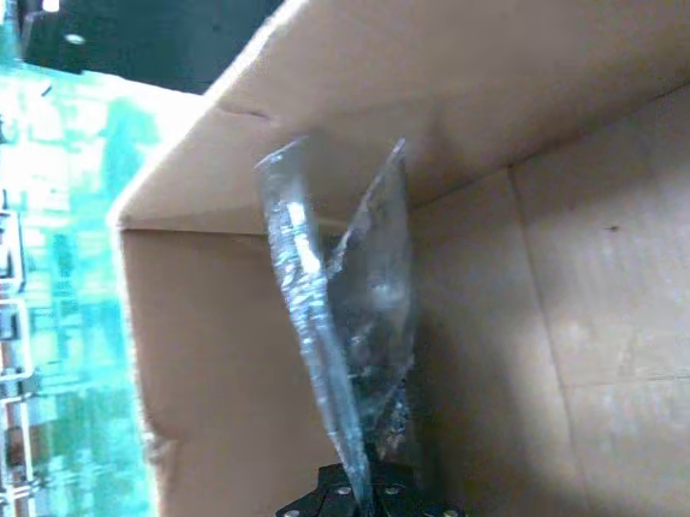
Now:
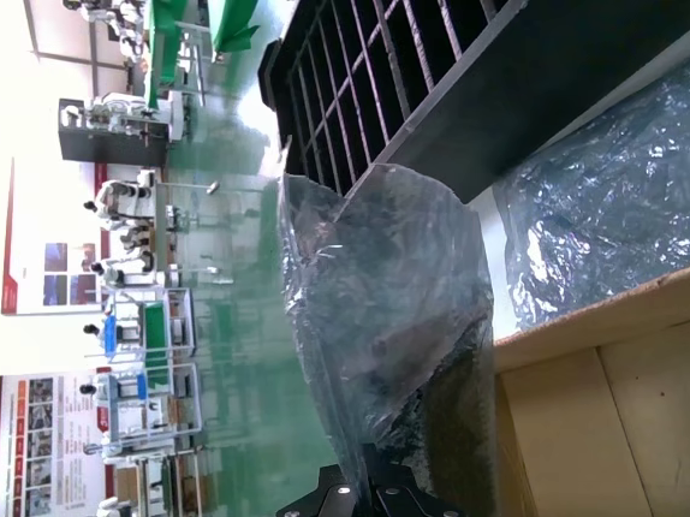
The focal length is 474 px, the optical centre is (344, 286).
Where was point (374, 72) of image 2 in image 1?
out of view
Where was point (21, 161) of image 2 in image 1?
out of view
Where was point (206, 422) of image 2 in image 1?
[38, 367]
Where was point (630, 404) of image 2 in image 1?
[555, 254]
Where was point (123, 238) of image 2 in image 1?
out of view
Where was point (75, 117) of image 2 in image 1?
out of view
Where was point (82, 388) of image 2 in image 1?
out of view
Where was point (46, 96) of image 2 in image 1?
out of view
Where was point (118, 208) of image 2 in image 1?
out of view
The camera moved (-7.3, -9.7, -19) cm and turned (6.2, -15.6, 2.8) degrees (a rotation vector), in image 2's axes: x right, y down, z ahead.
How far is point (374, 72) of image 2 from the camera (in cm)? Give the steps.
Same point in image 1: out of view, so can't triangulate
Estimated depth ≈ 52.1 cm
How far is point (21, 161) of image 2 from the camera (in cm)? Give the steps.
Same point in image 1: out of view, so can't triangulate
Estimated depth ≈ 663.0 cm
